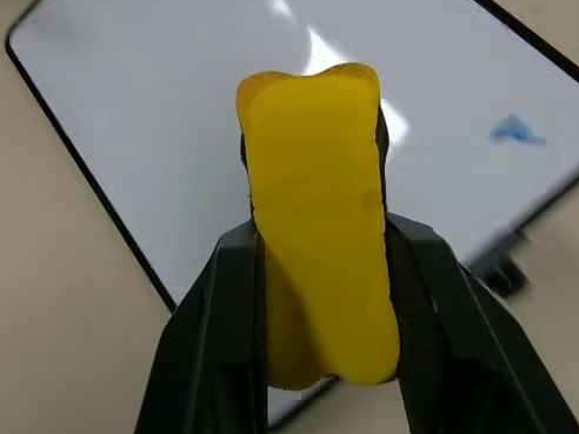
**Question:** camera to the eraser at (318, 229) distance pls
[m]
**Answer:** about 0.086 m

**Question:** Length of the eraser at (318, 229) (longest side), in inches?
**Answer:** about 2.3 in

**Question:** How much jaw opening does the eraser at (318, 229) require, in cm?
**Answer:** about 2.3 cm

